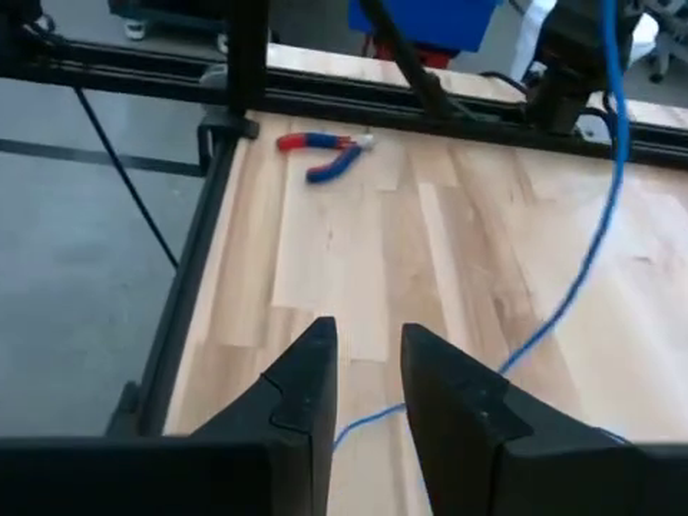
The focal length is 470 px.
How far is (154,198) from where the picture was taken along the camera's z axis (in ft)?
4.749

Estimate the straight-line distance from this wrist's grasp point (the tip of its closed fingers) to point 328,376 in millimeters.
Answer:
33

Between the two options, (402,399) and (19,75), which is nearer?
(402,399)

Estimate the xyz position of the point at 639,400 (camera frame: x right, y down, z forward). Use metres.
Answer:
(0.209, 0.101, 0.333)

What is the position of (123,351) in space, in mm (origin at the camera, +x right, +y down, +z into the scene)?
(-526, 224, 1083)

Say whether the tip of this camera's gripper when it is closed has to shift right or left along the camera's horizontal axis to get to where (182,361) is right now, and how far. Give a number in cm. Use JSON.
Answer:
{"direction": "left", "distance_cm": 11.0}

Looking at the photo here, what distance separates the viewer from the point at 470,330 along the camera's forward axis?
0.350 m

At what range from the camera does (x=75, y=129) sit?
1617mm

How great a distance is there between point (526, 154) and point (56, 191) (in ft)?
4.598

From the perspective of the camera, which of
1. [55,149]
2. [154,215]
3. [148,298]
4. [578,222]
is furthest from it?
[55,149]

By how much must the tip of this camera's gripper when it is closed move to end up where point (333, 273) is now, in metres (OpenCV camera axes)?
(-0.015, -0.007, 0.257)

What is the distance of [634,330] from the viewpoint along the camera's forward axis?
379 mm

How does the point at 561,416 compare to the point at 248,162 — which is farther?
the point at 248,162

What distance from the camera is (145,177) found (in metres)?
1.508

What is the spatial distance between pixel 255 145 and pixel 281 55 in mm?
202

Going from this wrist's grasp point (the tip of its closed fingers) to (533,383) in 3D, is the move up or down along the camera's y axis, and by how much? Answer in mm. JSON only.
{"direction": "down", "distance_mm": 69}

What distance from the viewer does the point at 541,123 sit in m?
0.547

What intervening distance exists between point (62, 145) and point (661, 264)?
1728 millimetres

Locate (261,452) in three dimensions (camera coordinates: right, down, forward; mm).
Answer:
(-6, 14, 34)

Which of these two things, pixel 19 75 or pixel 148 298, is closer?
pixel 19 75

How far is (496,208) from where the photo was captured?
46.2cm

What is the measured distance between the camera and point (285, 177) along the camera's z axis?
0.440 metres

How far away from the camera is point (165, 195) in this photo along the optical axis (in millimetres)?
1466

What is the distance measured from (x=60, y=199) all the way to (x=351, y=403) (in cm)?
141.5

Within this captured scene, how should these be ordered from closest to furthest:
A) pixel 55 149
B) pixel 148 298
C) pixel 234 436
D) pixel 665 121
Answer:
1. pixel 234 436
2. pixel 665 121
3. pixel 148 298
4. pixel 55 149

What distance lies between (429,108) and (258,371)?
0.360m

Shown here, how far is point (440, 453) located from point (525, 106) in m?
0.565
